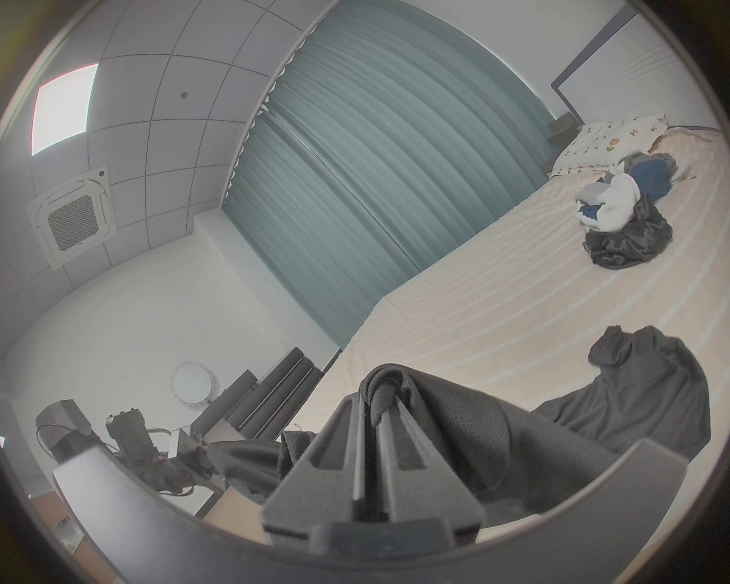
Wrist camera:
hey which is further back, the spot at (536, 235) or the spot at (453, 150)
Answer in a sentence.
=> The spot at (453, 150) is more distant.
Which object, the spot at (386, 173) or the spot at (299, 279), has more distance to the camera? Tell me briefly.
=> The spot at (299, 279), I'd say.
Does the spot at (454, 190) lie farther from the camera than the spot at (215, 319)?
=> no
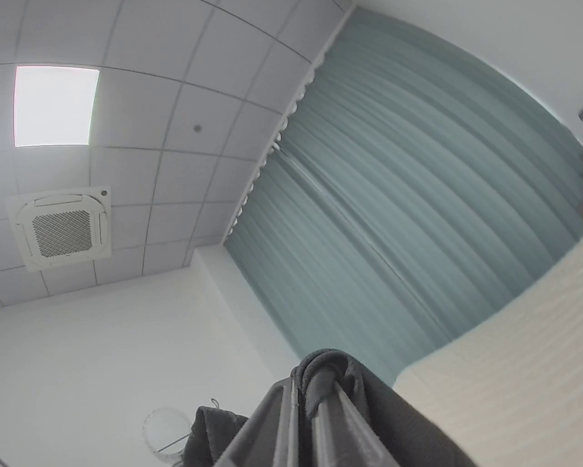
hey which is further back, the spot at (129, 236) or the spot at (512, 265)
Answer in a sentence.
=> The spot at (129, 236) is more distant.
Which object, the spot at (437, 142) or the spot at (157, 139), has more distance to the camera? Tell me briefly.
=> The spot at (157, 139), I'd say.
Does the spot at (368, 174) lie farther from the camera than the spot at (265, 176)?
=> no
